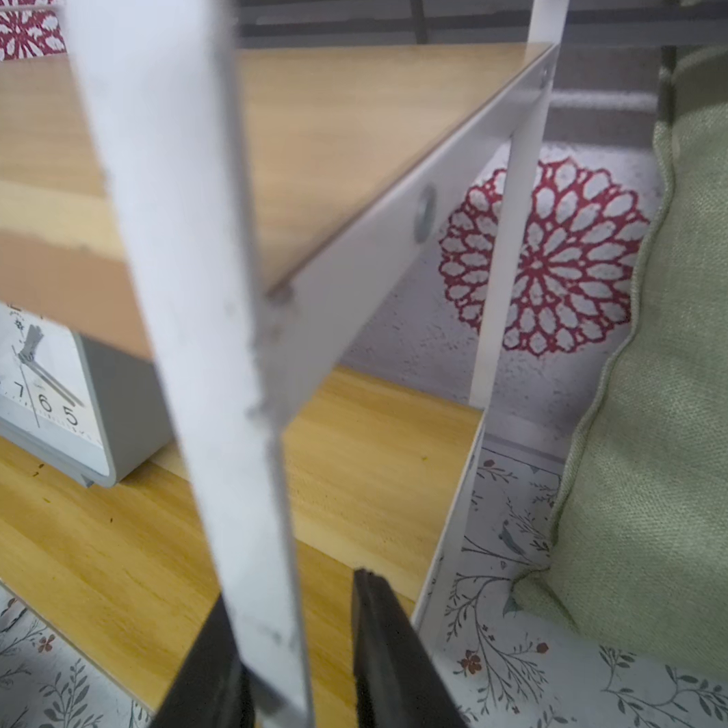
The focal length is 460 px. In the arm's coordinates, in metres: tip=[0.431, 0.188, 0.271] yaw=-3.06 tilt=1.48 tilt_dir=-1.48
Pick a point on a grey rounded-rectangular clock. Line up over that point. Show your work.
Grey rounded-rectangular clock: at (71, 397)
Where the gripper would land: below the picture
Gap right in the picture ≈ -0.119 m
Gap up in the picture ≈ 0.122 m
Picture right, in the arm's axes = (cos(yaw), sin(yaw)) = (cos(-3.06), sin(-3.06)) = (-0.997, -0.082)
Picture up, in the arm's axes = (-sin(yaw), cos(yaw)) = (0.082, -0.997)
Move = gap right × picture right + gap up × picture up = -0.119 × (-0.997, -0.082) + 0.122 × (0.082, -0.997) = (0.129, -0.112) m
New position = tip + move = (0.431, 0.188) + (0.129, -0.112) = (0.560, 0.076) m
Length of the move = √(0.129² + (-0.112)²) = 0.171 m
Lined up before moving (within 0.02 m)? 0.171 ≥ 0.02, so no
